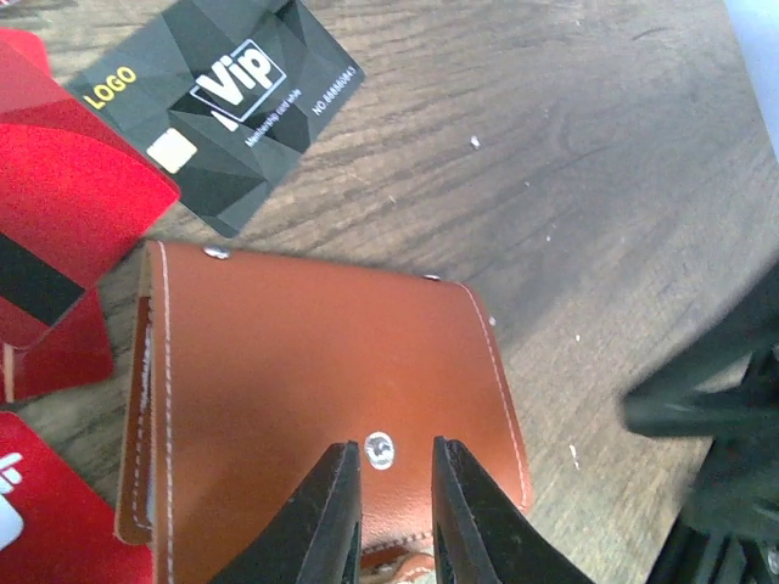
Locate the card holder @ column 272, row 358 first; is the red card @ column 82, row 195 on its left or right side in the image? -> left
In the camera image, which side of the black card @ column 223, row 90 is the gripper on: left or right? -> right
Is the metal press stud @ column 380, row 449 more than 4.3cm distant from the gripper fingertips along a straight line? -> no
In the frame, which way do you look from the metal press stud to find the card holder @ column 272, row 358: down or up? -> up
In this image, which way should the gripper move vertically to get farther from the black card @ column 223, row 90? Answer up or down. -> down
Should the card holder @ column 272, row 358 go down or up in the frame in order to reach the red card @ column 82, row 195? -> up
